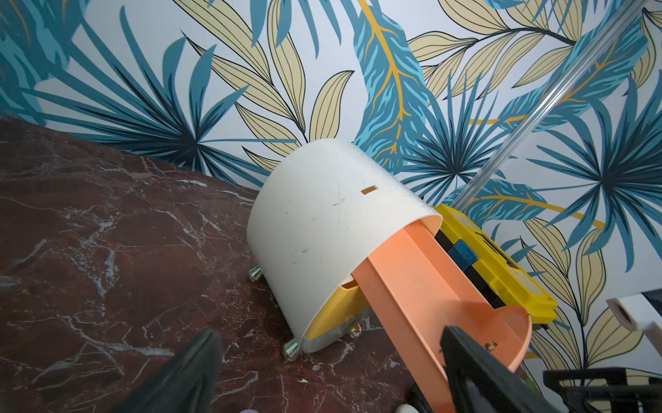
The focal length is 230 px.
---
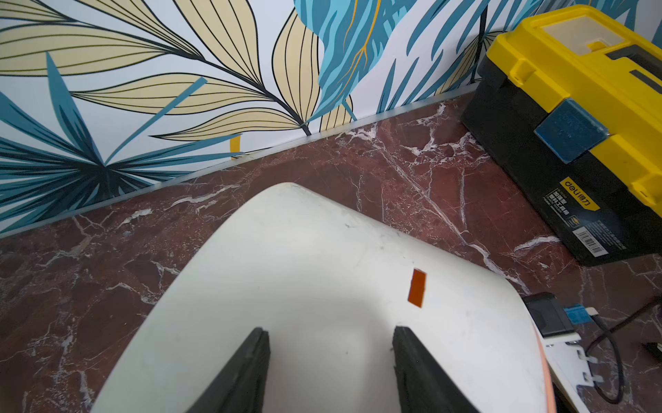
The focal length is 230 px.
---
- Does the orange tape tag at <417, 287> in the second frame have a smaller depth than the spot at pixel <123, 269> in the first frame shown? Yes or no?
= Yes.
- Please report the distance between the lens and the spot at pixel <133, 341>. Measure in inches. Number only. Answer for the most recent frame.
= 3.9
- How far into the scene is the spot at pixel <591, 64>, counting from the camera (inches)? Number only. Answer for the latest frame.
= 12.0
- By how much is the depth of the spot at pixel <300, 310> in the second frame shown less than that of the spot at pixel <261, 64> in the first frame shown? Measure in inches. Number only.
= 14.6
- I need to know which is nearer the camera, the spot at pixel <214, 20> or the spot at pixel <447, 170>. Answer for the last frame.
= spot at pixel <214, 20>
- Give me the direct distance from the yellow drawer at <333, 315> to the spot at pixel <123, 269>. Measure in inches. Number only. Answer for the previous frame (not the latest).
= 11.1
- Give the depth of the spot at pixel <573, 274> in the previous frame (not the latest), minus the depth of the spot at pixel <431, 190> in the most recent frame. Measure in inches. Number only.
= 7.3
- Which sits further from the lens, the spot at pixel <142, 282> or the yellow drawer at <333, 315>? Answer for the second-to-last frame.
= spot at pixel <142, 282>
